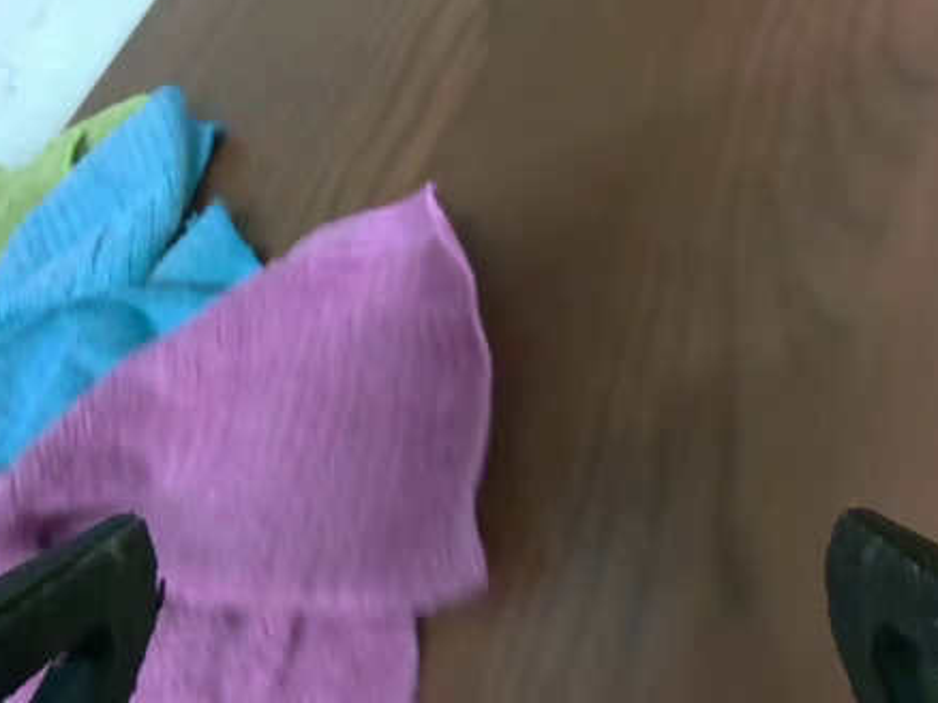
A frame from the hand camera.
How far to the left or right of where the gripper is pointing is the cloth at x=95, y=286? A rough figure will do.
0.17 m left
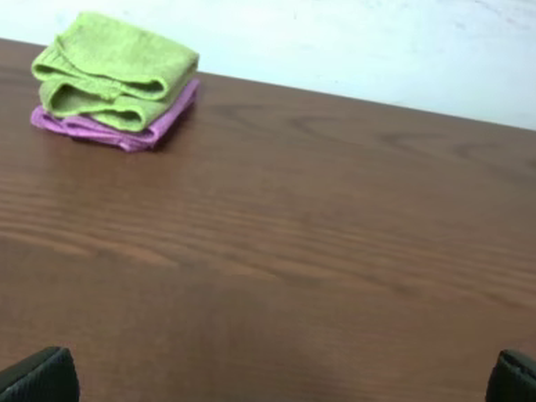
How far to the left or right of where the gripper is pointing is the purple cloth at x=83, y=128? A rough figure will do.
0.18 m left
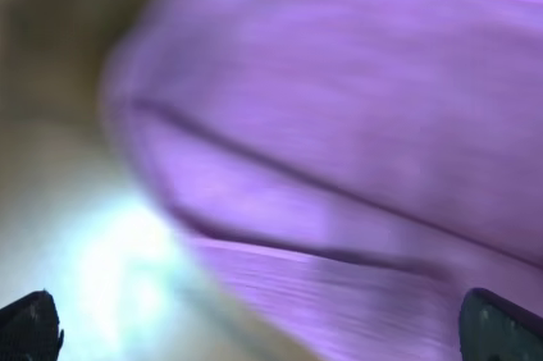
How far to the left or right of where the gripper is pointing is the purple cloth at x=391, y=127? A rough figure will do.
0.07 m right
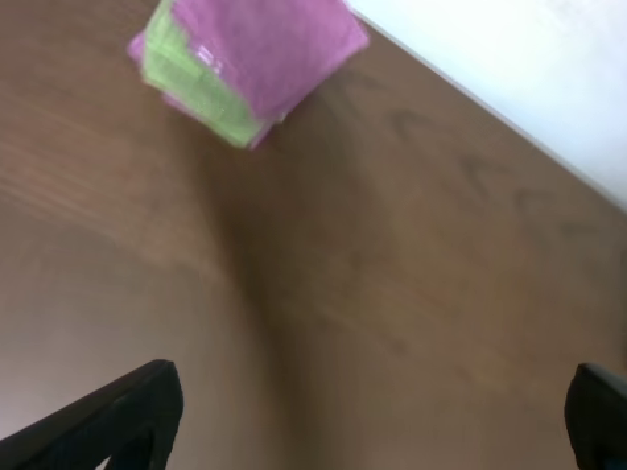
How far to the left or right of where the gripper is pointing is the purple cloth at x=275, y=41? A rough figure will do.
0.08 m left
